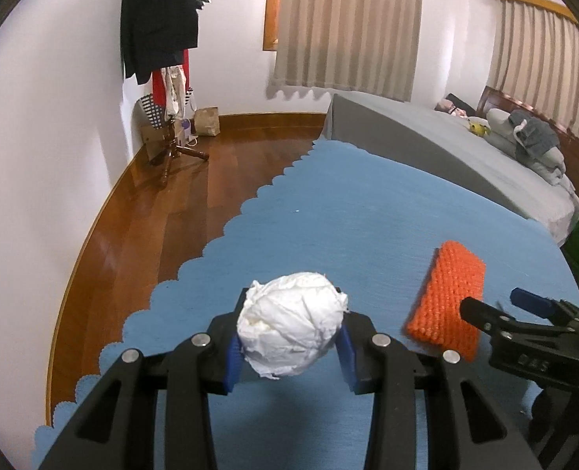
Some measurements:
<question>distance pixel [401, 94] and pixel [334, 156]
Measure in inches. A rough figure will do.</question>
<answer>Around 101 in</answer>
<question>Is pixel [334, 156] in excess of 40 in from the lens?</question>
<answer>No</answer>
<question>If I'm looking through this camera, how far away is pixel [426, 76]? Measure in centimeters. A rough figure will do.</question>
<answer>Around 212 cm</answer>
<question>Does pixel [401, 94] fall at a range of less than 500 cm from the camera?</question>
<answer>Yes</answer>
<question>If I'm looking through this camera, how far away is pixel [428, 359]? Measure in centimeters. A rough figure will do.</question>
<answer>Around 7 cm</answer>
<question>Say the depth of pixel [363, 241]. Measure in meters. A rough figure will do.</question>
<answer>Around 0.24 m</answer>
